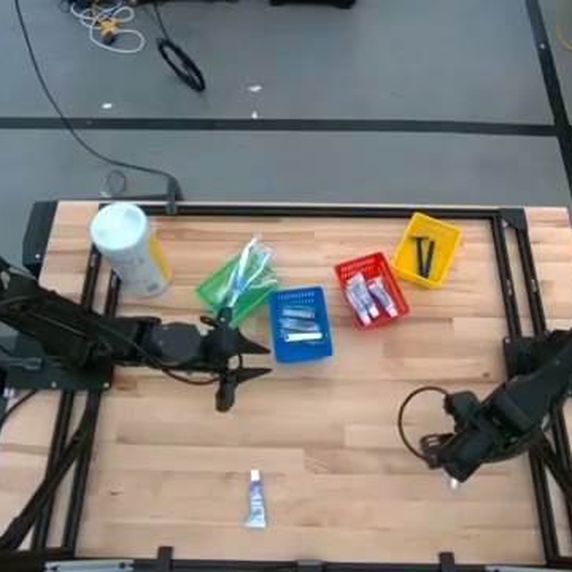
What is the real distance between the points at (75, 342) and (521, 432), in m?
0.739
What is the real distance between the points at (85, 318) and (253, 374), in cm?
29.0
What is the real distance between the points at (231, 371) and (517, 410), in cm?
45.0
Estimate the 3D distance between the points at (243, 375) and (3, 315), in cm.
38.2
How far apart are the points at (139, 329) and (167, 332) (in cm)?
8.5
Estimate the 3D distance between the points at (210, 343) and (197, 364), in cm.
4.3
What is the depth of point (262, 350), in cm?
92.2
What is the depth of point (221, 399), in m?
0.828
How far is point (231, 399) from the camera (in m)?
0.826
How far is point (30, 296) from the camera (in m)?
0.707
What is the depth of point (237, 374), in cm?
86.3
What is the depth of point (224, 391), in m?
0.832
